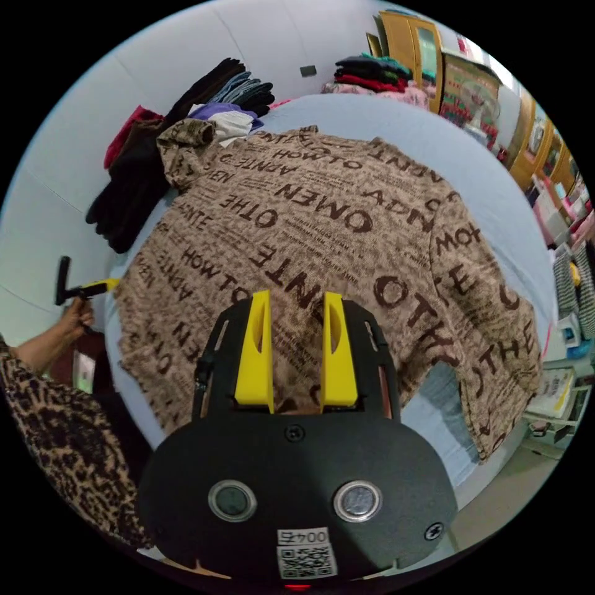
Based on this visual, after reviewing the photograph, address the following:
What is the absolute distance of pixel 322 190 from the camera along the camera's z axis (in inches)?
8.72

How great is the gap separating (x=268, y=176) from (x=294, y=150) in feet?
0.309

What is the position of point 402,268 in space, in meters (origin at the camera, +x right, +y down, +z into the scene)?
(0.112, -0.035, 0.164)

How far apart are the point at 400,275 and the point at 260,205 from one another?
0.727 feet

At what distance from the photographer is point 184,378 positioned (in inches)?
7.90

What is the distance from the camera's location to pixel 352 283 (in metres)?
0.177

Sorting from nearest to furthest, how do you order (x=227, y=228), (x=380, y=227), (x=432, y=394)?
(x=432, y=394) < (x=380, y=227) < (x=227, y=228)

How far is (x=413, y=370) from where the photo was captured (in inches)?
4.89

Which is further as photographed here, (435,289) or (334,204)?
(334,204)

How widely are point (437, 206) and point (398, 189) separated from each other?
0.201 feet

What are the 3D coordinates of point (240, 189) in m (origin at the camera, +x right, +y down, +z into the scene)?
(-0.107, -0.205, 0.270)

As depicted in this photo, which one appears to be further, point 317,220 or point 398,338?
point 317,220

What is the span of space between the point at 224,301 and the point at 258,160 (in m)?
0.301

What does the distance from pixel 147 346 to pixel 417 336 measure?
403 mm

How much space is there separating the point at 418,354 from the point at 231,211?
32.1 cm

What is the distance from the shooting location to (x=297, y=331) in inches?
7.08

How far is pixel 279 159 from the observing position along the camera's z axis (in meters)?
0.272

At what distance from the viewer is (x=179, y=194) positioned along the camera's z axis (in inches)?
13.46

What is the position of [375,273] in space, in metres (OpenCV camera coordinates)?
(0.082, -0.029, 0.172)

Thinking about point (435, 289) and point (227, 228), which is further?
point (227, 228)

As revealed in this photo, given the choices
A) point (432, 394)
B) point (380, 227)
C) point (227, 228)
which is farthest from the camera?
point (227, 228)

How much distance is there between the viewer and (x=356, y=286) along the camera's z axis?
0.175 metres

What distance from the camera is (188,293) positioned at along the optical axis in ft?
0.770
